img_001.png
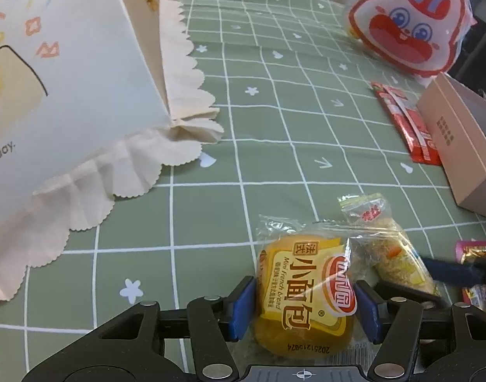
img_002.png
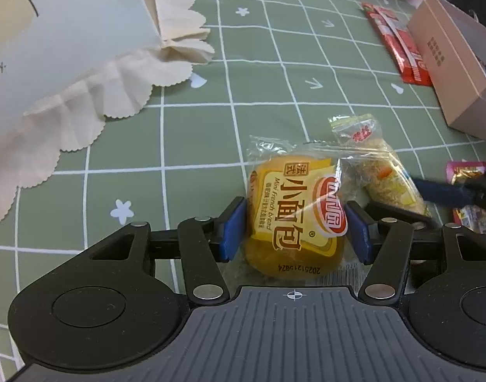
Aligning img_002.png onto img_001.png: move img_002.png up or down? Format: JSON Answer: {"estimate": "down"}
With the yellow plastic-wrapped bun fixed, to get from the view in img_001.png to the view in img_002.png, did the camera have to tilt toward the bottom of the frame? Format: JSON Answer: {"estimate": "yes"}
